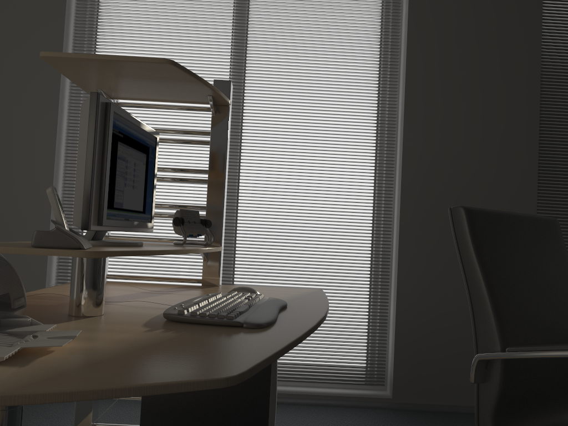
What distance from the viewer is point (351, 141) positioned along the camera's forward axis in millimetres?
2922

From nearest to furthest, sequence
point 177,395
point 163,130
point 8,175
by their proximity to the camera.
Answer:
point 177,395
point 163,130
point 8,175

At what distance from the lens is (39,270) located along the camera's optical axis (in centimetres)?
280

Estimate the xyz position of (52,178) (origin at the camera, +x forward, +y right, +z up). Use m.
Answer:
(2.82, -1.33, 0.20)

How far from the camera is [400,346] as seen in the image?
2.81 metres

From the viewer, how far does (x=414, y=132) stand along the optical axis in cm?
287

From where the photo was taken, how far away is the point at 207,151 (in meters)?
2.90

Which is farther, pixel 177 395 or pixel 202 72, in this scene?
pixel 202 72

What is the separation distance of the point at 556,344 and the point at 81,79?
1.64 meters

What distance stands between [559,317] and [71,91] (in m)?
2.81

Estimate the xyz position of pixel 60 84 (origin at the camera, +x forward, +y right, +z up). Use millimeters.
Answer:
(2849, -1293, 747)

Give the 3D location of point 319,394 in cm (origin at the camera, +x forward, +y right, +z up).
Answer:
(281, 20, -104)

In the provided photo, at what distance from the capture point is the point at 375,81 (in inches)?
117

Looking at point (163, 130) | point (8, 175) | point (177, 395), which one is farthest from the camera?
point (8, 175)

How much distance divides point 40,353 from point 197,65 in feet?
8.25

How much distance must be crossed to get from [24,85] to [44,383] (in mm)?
2657

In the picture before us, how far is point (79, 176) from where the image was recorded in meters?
1.33

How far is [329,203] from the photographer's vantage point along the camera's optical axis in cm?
291

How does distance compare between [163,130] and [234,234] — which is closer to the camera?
[163,130]

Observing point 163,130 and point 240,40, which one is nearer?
point 163,130

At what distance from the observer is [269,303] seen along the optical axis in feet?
4.64

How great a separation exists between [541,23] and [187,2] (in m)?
2.14

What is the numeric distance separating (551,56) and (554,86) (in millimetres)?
184
